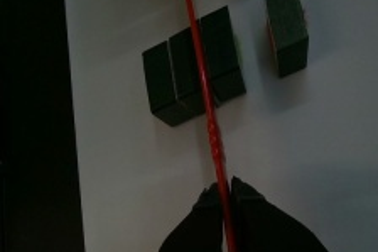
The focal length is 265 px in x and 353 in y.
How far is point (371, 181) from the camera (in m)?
0.176
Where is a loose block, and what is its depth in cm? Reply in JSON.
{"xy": [286, 24], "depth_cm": 16.5}
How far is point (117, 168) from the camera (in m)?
0.239
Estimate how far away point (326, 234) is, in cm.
18.1
